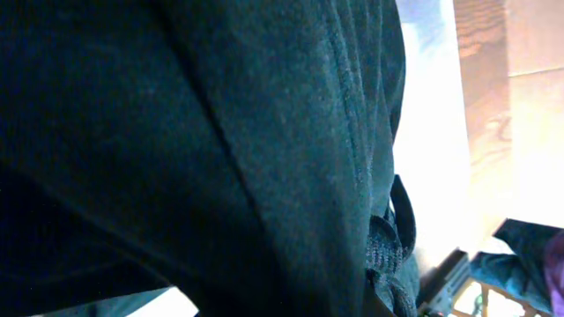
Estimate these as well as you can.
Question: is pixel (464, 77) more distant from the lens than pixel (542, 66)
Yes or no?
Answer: no

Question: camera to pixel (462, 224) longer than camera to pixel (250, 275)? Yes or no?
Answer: yes

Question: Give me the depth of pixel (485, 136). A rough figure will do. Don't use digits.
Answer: sixty-five centimetres

